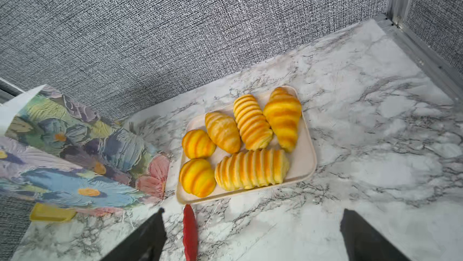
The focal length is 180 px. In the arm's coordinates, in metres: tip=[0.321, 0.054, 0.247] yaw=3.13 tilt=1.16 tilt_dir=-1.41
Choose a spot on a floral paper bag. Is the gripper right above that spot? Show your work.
Floral paper bag: at (74, 159)
Spot straight below the gripper: (311, 257)
Offset right in the image ≈ -0.315 m
Offset up in the image ≈ 0.111 m
Image right, in the arm's axes = (cos(yaw), sin(yaw)) = (cos(3.13), sin(3.13)) = (-1.000, 0.012)
Image up, in the arm's axes = (-sin(yaw), cos(yaw)) = (-0.012, -1.000)
Move = offset right × image right + offset up × image up = -0.315 × (-1.000, 0.012) + 0.111 × (-0.012, -1.000) = (0.314, -0.115) m
New position = tip + move = (0.321, 0.054) + (0.314, -0.115) = (0.635, -0.061) m
Distance to move = √(0.314² + (-0.115)²) = 0.334 m
Lined up (within 0.02 m)? 0.334 ≥ 0.02, so no
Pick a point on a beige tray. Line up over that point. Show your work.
Beige tray: at (303, 157)
Spot straight below the gripper: (311, 257)
Offset right in the image ≈ 0.014 m (measured parallel to the ground, though from here the point appears left of the landing spot)
Offset up in the image ≈ 0.148 m
Image right, in the arm's axes = (cos(yaw), sin(yaw)) = (cos(3.13), sin(3.13)) = (-1.000, 0.012)
Image up, in the arm's axes = (-sin(yaw), cos(yaw)) = (-0.012, -1.000)
Move = offset right × image right + offset up × image up = 0.014 × (-1.000, 0.012) + 0.148 × (-0.012, -1.000) = (-0.016, -0.148) m
New position = tip + move = (0.321, 0.054) + (-0.016, -0.148) = (0.305, -0.094) m
Distance to move = √((-0.016)² + (-0.148)²) = 0.149 m
Already lined up (within 0.02 m)? 0.149 ≥ 0.02, so no
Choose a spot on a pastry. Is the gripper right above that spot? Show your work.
Pastry: at (220, 124)
Spot straight below the gripper: (311, 257)
Offset right in the image ≈ -0.147 m
Offset up in the image ≈ 0.226 m
Image right, in the arm's axes = (cos(yaw), sin(yaw)) = (cos(3.13), sin(3.13)) = (-1.000, 0.012)
Image up, in the arm's axes = (-sin(yaw), cos(yaw)) = (-0.012, -1.000)
Move = offset right × image right + offset up × image up = -0.147 × (-1.000, 0.012) + 0.226 × (-0.012, -1.000) = (0.144, -0.228) m
New position = tip + move = (0.321, 0.054) + (0.144, -0.228) = (0.465, -0.174) m
Distance to move = √(0.144² + (-0.228)²) = 0.270 m
Lined up (within 0.02 m)? 0.270 ≥ 0.02, so no
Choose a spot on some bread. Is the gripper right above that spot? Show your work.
Bread: at (256, 133)
Spot straight below the gripper: (311, 257)
Offset right in the image ≈ -0.066 m
Offset up in the image ≈ 0.192 m
Image right, in the arm's axes = (cos(yaw), sin(yaw)) = (cos(3.13), sin(3.13)) = (-1.000, 0.012)
Image up, in the arm's axes = (-sin(yaw), cos(yaw)) = (-0.012, -1.000)
Move = offset right × image right + offset up × image up = -0.066 × (-1.000, 0.012) + 0.192 × (-0.012, -1.000) = (0.064, -0.193) m
New position = tip + move = (0.321, 0.054) + (0.064, -0.193) = (0.385, -0.139) m
Distance to move = √(0.064² + (-0.193)²) = 0.203 m
Lined up (within 0.02 m)? 0.203 ≥ 0.02, so no
